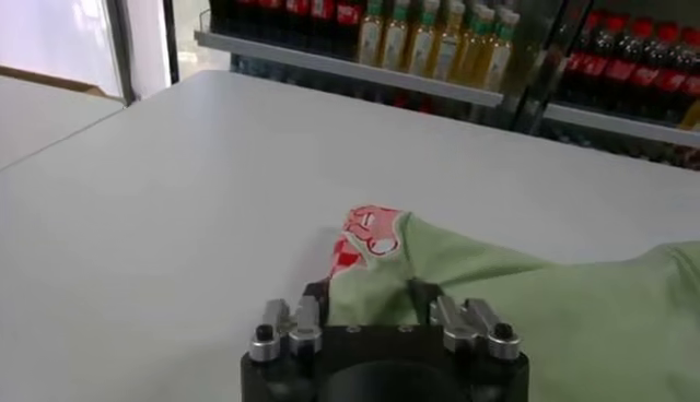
| more remote of the point at x=360, y=188 and the point at x=177, y=304 | point at x=360, y=188 |
| estimated depth of the point at x=188, y=339 (centimetres) | 18 |
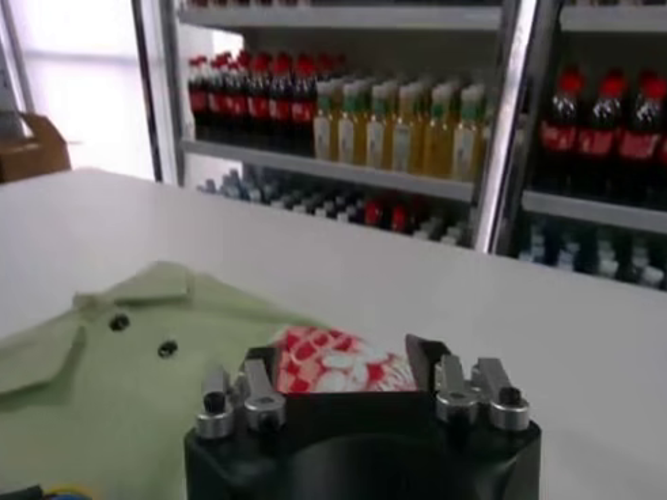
| more remote of the point at x=231, y=132 and the point at x=148, y=197 | point at x=231, y=132 |
| estimated depth of the point at x=465, y=48 (centimetres) | 122 |
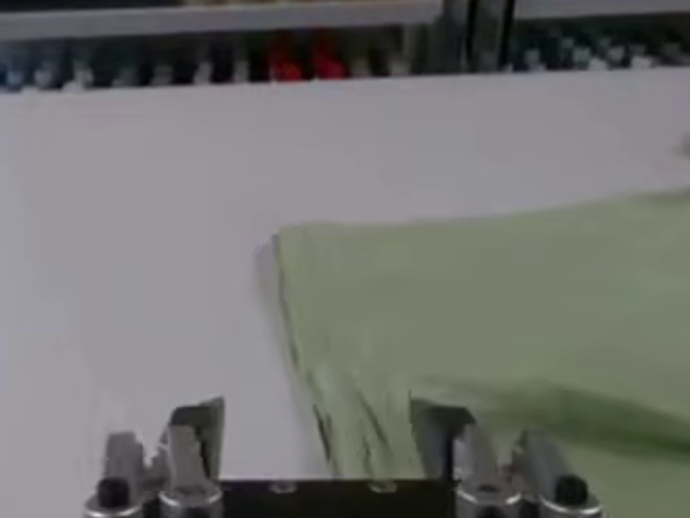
| more remote of the point at x=342, y=288 and the point at x=374, y=462 | point at x=342, y=288 |
| estimated depth of the point at x=164, y=378 (centimetres) | 35 |
